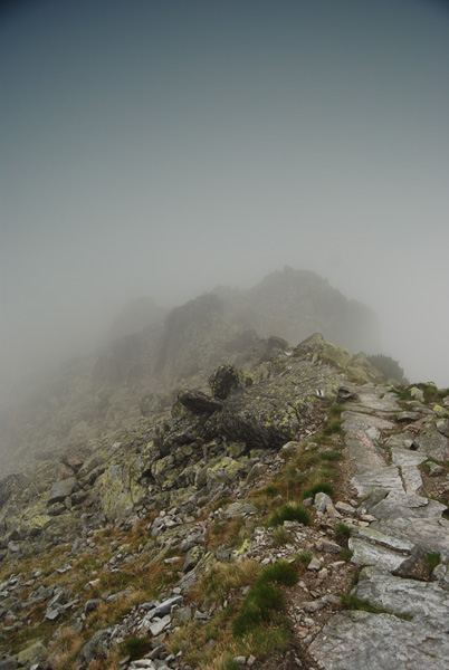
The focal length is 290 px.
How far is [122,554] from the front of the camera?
13.2 m

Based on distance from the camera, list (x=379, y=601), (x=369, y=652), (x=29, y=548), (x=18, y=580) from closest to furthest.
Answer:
(x=369, y=652), (x=379, y=601), (x=18, y=580), (x=29, y=548)

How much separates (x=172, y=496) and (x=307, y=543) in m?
11.4

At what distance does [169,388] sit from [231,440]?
5819cm

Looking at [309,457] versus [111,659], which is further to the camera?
[309,457]

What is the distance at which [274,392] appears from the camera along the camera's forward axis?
2094 centimetres

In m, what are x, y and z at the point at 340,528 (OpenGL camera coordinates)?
(3.33, -5.59, -8.28)

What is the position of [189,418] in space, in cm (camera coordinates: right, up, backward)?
(-278, -659, -2273)

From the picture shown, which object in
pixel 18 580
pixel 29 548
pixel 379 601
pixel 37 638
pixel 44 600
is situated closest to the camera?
pixel 379 601

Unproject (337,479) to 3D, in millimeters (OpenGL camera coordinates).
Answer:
(4535, -5786, -11492)

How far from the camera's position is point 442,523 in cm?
835

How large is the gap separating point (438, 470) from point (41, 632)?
15530 mm

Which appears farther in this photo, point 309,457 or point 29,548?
point 29,548

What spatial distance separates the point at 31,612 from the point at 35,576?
3.96 m

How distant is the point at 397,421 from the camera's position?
55.0ft

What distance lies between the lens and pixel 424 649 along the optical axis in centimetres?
477

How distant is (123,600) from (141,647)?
313 centimetres

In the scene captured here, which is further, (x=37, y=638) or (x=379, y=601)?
(x=37, y=638)

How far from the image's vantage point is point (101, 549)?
48.6 ft

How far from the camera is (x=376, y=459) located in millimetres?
13109

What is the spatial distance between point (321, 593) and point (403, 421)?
13215 millimetres

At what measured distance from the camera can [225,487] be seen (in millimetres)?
15016

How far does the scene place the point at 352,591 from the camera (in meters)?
6.22
